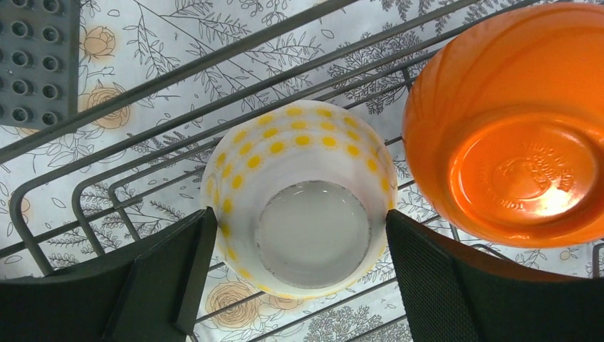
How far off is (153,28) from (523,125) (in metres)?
0.204

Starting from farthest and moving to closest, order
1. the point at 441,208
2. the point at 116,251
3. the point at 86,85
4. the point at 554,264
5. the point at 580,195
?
1. the point at 554,264
2. the point at 86,85
3. the point at 441,208
4. the point at 580,195
5. the point at 116,251

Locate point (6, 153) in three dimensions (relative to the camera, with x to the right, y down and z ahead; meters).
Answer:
(-0.189, -0.013, 0.194)

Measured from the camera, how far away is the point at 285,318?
23.2cm

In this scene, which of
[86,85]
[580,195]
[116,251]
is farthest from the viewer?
[86,85]

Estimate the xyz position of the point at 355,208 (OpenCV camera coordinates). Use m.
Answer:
(0.021, 0.014, 0.126)

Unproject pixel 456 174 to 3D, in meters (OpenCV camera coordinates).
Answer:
(0.064, 0.000, 0.127)

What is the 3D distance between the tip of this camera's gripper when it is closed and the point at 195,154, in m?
0.084

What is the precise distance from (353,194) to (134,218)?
0.160 m

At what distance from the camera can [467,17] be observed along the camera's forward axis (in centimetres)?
20.5

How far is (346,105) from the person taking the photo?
8.19 inches

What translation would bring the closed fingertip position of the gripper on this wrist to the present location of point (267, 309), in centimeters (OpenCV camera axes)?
(-2.5, 8.3, 8.0)

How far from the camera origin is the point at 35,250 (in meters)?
0.206

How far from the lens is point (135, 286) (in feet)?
0.257

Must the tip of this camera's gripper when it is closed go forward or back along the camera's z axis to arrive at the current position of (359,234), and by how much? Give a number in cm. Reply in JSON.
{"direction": "back", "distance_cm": 2.1}

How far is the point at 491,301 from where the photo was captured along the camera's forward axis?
6.6cm

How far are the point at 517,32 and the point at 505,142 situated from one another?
0.046 metres

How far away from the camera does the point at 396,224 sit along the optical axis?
13.2cm

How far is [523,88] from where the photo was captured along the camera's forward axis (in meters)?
0.110

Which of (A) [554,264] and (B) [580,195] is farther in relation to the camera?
(A) [554,264]

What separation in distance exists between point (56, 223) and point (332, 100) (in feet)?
0.667

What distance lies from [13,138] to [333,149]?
0.206m

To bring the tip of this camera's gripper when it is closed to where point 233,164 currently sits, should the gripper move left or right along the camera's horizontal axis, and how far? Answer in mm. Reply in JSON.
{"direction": "left", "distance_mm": 31}

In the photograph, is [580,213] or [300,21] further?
[300,21]

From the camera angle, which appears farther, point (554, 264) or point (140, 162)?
point (554, 264)

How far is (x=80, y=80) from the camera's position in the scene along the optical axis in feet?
0.624

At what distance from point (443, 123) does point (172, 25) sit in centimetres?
16.9
